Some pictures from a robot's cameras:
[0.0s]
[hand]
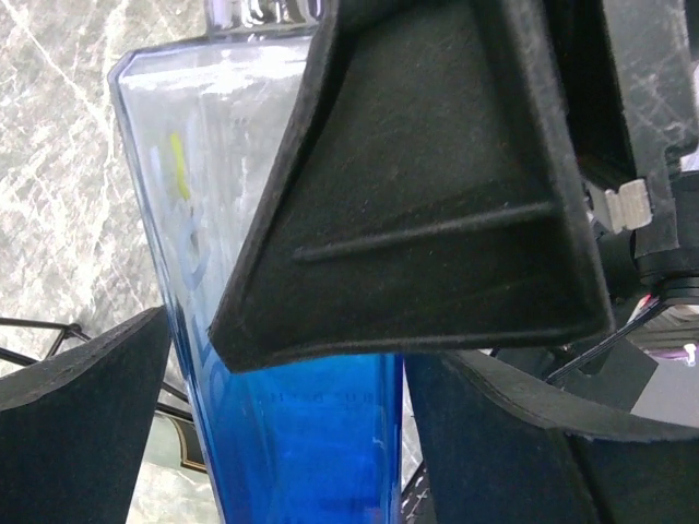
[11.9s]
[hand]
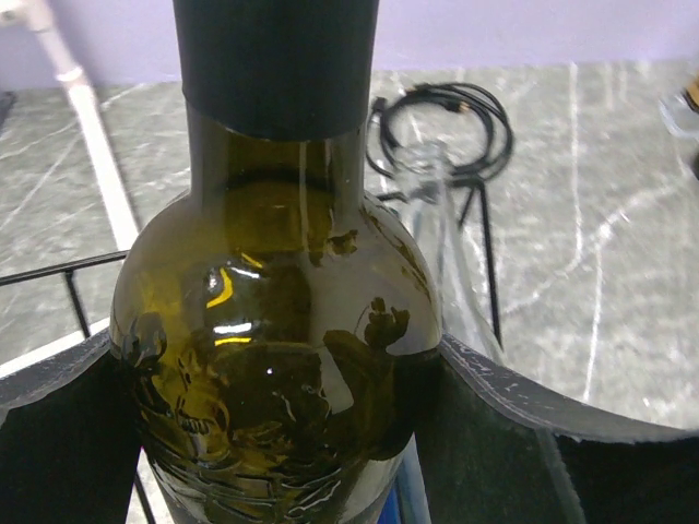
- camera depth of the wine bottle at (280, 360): 0.075 m.
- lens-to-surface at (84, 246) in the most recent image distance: 0.503 m.
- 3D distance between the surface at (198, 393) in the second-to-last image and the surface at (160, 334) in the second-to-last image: 0.022 m.
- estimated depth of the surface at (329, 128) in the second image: 0.065 m.
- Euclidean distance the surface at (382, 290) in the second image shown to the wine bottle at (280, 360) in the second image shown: 0.023 m.
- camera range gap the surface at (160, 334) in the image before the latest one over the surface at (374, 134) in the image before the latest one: 0.055 m.
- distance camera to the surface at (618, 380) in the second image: 0.449 m.
